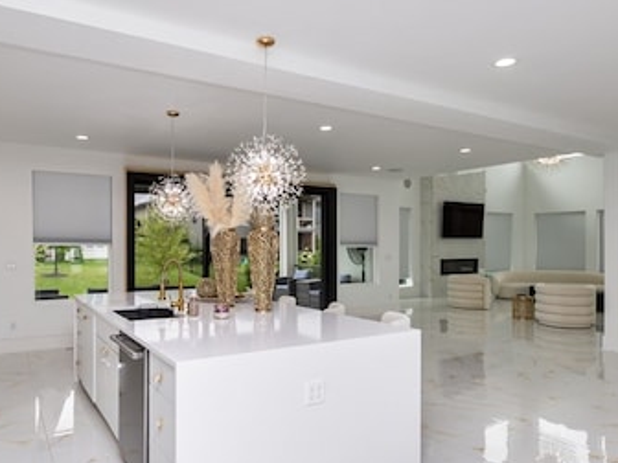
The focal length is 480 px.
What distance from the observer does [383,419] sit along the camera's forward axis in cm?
258

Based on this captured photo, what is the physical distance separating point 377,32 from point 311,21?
43cm

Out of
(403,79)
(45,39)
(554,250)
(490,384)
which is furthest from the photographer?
(554,250)

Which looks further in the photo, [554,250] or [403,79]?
[554,250]

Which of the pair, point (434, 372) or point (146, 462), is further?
point (434, 372)

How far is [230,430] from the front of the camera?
6.69 ft

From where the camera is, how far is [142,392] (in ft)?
7.62

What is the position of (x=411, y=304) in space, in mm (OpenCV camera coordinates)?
(2217, 1645, 11008)

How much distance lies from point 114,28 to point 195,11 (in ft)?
1.50

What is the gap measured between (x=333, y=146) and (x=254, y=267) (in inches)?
148

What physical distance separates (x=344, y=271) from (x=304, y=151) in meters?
3.48

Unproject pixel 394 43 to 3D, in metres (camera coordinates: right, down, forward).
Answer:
(0.52, -1.19, 3.16)

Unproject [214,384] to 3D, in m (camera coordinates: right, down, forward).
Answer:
(-0.41, 0.65, 2.00)

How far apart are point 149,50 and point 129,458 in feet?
7.80

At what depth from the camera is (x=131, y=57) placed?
116 inches

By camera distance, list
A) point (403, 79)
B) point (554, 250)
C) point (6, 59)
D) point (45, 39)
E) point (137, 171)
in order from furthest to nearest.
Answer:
1. point (554, 250)
2. point (137, 171)
3. point (403, 79)
4. point (6, 59)
5. point (45, 39)

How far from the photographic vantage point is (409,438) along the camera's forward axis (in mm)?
2702

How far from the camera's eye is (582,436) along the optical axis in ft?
11.5

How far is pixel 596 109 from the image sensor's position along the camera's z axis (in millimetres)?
4824

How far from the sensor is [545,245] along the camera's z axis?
13.3 m

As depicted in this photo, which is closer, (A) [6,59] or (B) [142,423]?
(B) [142,423]

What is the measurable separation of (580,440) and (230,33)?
355 cm

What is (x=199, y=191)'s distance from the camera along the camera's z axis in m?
3.10
